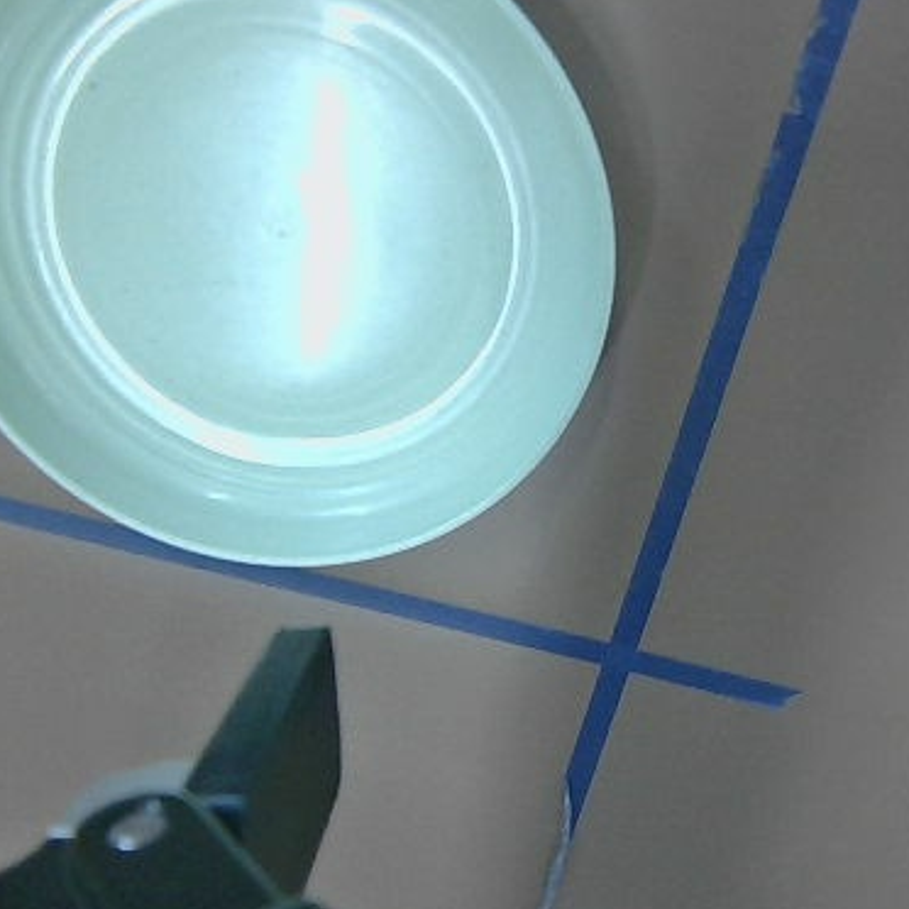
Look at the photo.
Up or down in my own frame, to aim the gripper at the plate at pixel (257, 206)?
Up.

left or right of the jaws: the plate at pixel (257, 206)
Left.

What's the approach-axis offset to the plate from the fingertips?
Around 183 mm.

